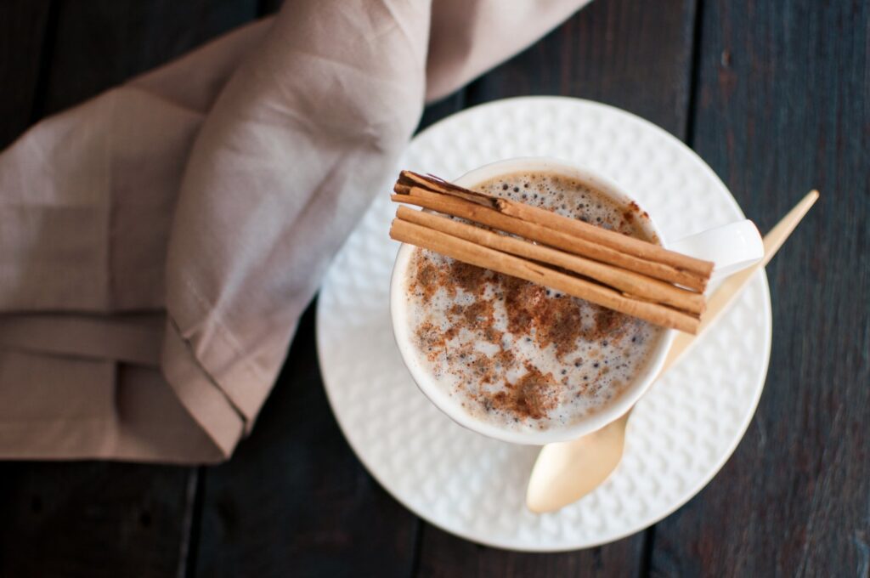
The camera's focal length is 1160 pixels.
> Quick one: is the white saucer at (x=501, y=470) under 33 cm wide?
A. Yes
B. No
A
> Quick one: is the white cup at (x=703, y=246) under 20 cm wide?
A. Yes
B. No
A
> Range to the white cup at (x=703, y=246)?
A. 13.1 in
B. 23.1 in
A
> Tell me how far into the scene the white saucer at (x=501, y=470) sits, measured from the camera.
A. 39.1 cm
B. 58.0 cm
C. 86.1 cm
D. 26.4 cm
A
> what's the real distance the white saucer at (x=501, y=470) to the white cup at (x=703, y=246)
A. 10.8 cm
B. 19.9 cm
A
